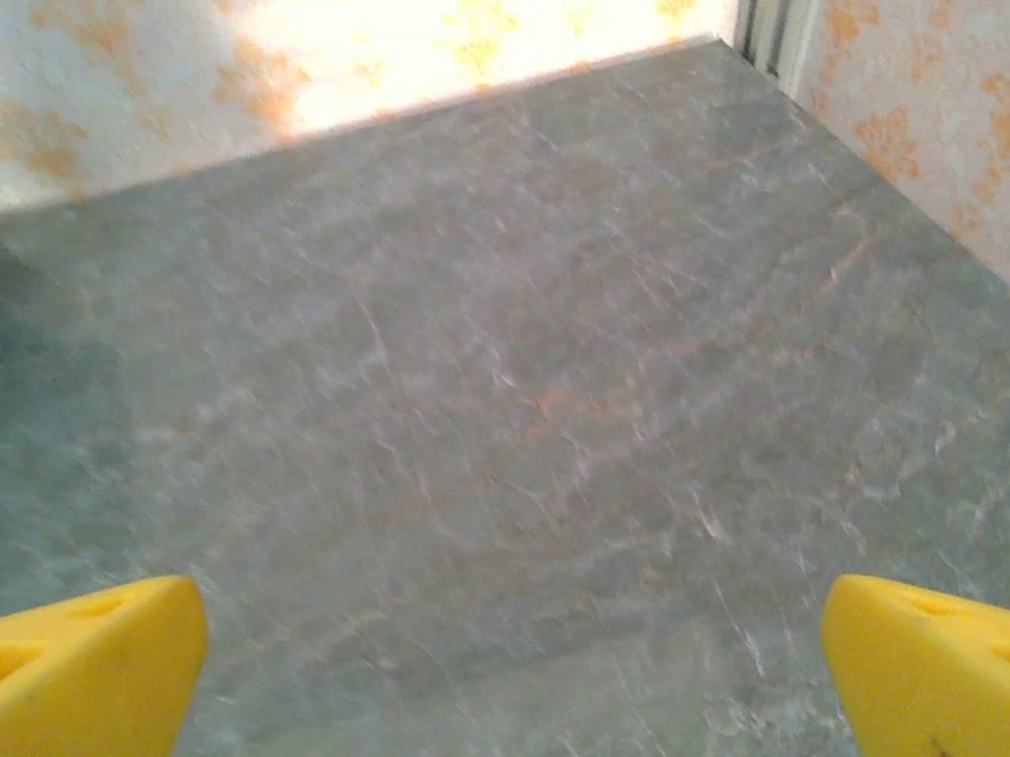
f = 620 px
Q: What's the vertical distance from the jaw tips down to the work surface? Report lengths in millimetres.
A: about 114 millimetres
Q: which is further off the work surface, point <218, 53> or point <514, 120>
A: point <218, 53>
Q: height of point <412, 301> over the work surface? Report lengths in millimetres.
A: about 0 millimetres
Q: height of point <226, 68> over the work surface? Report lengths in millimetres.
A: about 49 millimetres
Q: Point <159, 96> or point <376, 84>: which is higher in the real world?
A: point <159, 96>
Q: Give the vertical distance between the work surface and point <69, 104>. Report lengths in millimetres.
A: about 51 millimetres
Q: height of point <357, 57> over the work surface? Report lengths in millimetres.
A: about 37 millimetres
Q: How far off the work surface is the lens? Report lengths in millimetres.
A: about 209 millimetres
